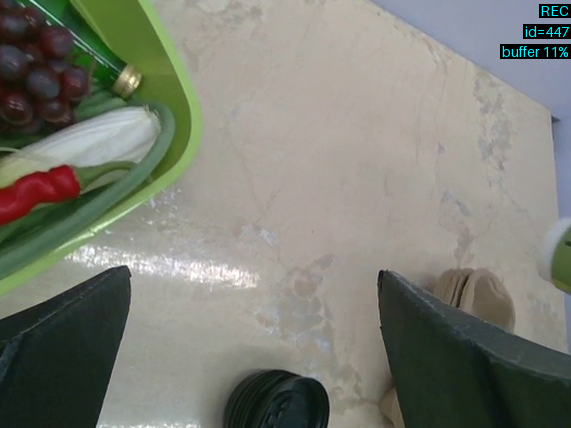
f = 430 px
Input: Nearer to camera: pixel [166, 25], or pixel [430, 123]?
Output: pixel [166, 25]
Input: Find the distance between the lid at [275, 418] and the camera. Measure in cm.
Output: 37.3
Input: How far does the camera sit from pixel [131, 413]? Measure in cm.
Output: 34.3
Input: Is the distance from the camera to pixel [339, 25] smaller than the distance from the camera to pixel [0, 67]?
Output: no
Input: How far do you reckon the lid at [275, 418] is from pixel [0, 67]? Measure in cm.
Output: 33.5
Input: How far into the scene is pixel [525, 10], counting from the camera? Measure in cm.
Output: 59.0
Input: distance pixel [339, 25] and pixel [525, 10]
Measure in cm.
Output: 27.3
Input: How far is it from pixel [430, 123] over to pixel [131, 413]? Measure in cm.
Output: 52.4
